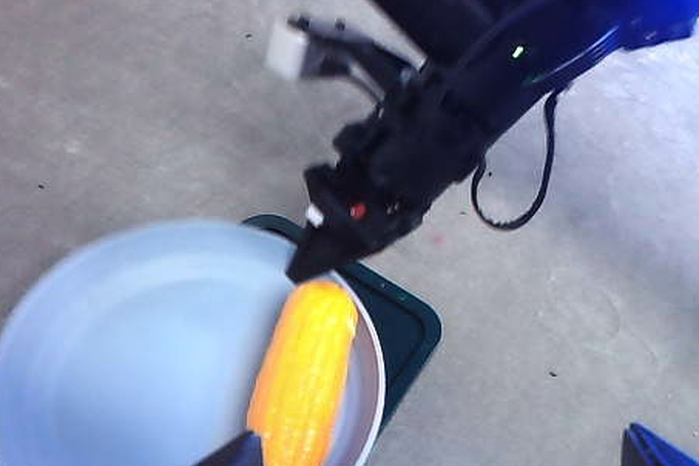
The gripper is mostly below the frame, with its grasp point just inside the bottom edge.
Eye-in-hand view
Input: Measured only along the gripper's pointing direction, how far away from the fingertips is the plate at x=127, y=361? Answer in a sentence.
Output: Along the tool axis, the plate at x=127, y=361 sits beyond the tool tip by 10.3 in.
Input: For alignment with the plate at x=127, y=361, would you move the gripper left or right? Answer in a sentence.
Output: For alignment with the plate at x=127, y=361, the direction of travel is left.
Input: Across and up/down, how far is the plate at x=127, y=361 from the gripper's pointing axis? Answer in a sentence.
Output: The gripper should go 7.3 in to the left and 4.6 in down.
